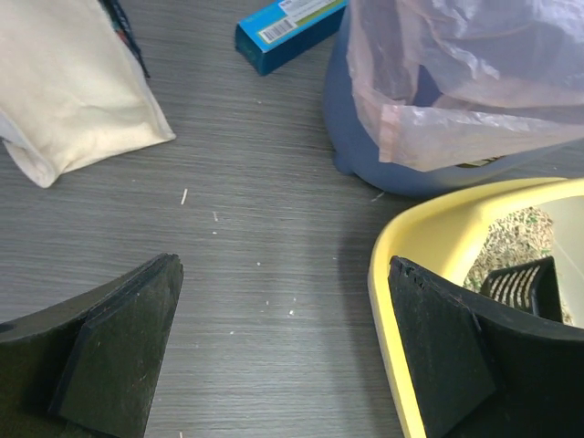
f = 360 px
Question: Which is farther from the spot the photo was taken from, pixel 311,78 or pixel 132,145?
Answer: Pixel 311,78

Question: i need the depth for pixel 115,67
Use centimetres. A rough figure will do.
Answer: Around 29 cm

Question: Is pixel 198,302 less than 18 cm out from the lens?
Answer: No

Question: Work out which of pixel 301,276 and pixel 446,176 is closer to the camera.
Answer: Pixel 446,176

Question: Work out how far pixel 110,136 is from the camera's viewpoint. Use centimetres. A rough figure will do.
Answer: Around 36 cm

